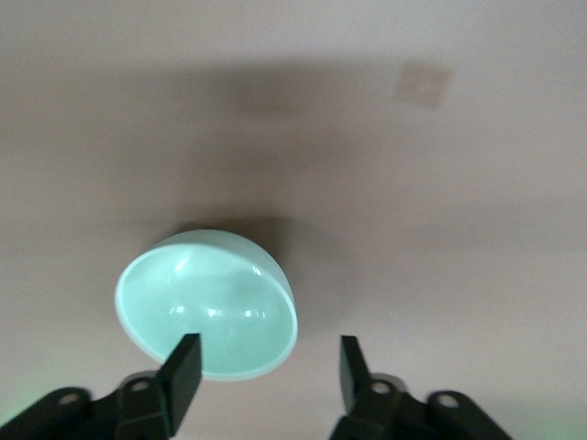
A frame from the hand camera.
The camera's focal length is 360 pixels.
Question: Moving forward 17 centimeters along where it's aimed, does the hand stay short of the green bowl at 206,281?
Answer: nope

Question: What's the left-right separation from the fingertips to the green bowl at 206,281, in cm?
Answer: 5.9 to the left

